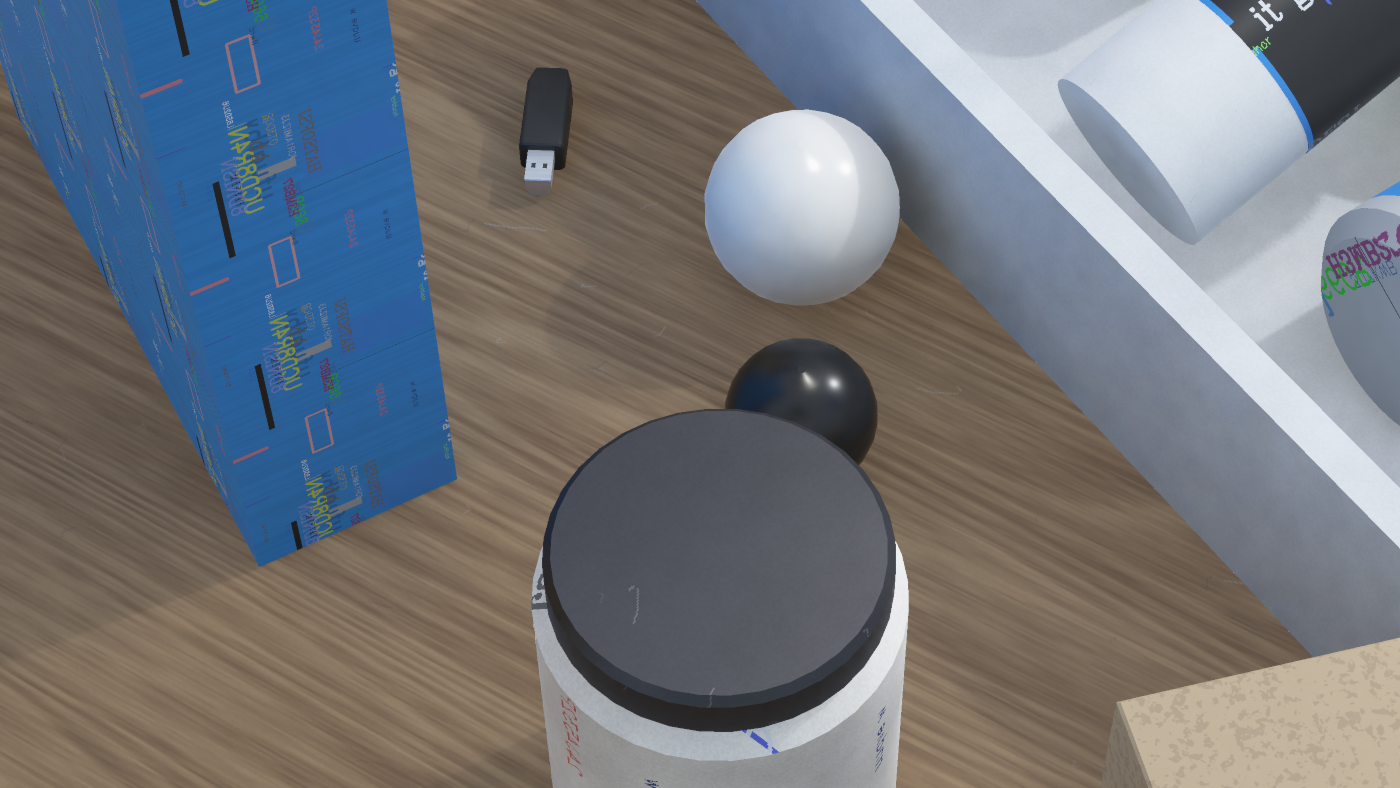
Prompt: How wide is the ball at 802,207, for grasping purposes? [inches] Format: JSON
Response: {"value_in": 2.2}

